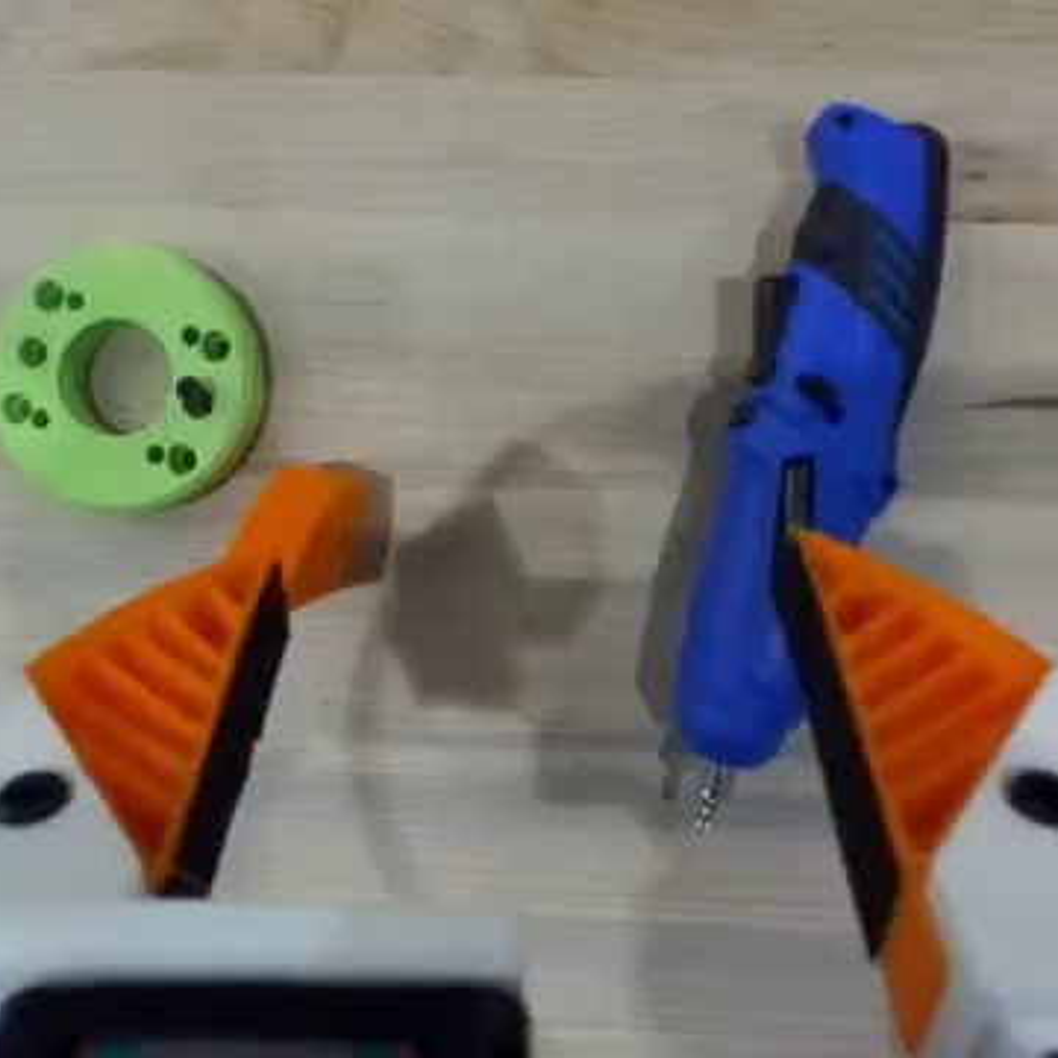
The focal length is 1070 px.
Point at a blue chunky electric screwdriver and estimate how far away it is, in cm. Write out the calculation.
Pixel: (841, 310)
Edges: (722, 454), (894, 492)
Apparent size = √((894 - 722)² + (492 - 454)²) = 176 px
Actual size ≈ 5.4 cm
Distance = focal length · actual size / apparent size = 1070 · 5.4 / 176 = 32.8 cm
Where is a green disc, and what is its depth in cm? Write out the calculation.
Pixel: (119, 283)
Edges: (126, 245), (126, 509)
Apparent size = 509 - 245 = 264 px
Actual size ≈ 8.6 cm
Distance = focal length · actual size / apparent size = 1070 · 8.6 / 264 = 34.9 cm
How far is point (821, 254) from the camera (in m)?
0.325
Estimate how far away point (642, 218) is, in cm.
36.1
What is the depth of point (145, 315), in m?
0.349
